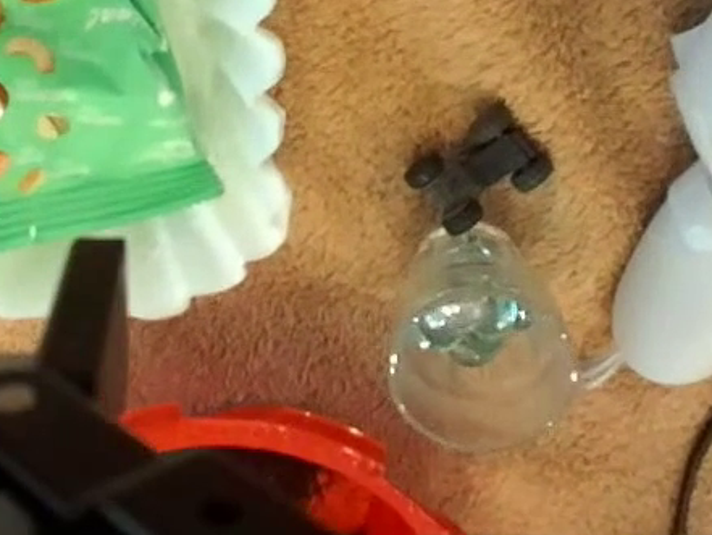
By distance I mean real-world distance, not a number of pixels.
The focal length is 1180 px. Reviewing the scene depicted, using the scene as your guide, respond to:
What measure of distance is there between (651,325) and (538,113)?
0.071 meters

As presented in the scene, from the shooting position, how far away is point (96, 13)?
0.302 metres

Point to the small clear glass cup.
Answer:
(478, 362)

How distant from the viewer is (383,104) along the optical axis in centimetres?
35.8

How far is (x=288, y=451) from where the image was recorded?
1.159 ft

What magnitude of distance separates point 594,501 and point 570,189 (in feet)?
0.378

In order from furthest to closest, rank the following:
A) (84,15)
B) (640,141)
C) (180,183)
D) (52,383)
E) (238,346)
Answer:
(238,346) > (640,141) > (180,183) > (84,15) > (52,383)

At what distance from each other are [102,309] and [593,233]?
0.854 feet

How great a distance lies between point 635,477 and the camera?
0.413m

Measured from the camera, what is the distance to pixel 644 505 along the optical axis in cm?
41.8

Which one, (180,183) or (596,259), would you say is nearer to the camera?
(180,183)

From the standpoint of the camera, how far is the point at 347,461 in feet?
1.163

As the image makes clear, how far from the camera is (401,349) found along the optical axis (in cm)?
34.4

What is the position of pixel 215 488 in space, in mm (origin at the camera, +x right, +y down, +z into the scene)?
(-11, 17, 95)

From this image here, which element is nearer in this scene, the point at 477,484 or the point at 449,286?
the point at 449,286

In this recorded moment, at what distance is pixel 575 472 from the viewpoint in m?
0.414

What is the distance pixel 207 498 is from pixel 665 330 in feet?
0.946

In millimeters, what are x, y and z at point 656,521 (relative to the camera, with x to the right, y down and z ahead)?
(99, 84, 421)
